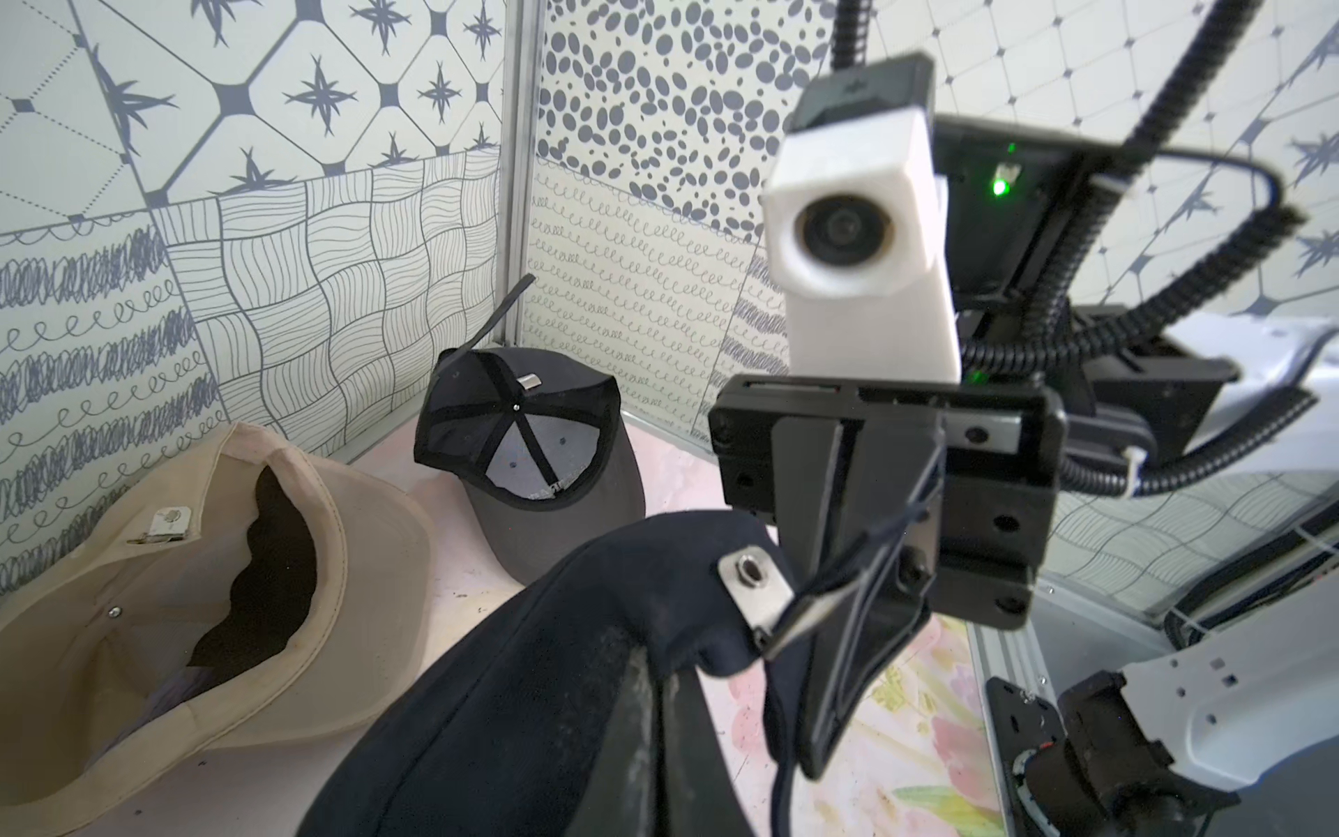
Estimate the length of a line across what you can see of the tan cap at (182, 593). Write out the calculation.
True span ≈ 16.5 cm
Edges: (141, 480), (239, 745)
Span in pixels = √((239 - 141)² + (745 - 480)²) = 283 px
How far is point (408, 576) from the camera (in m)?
0.41
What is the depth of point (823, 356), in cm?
15.2
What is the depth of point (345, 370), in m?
0.50
